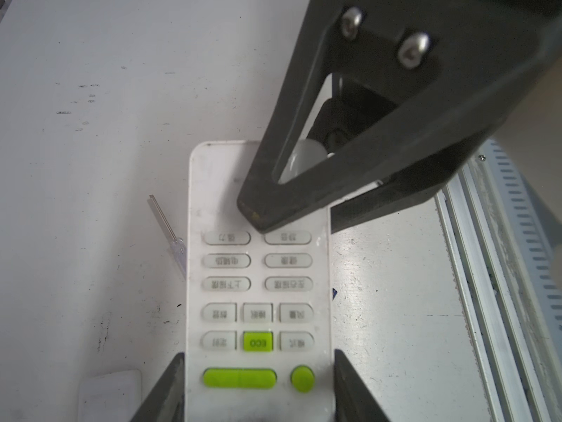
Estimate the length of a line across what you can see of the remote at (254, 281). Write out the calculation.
Real size ≈ 5.3 cm
Opposite edges: (183, 282), (330, 281)
Apparent size = √((330 − 183)² + (282 − 281)²) = 147 px
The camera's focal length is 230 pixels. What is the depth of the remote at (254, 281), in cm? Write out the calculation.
Depth = focal length × real size / apparent size = 230 × 5.3 / 147 = 8.3 cm
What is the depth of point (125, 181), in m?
0.316
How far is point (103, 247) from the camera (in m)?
0.288
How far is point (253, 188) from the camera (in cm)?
8.1
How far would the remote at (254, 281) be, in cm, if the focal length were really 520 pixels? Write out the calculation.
Depth = focal length × real size / apparent size = 520 × 5.3 / 147 = 18.7 cm
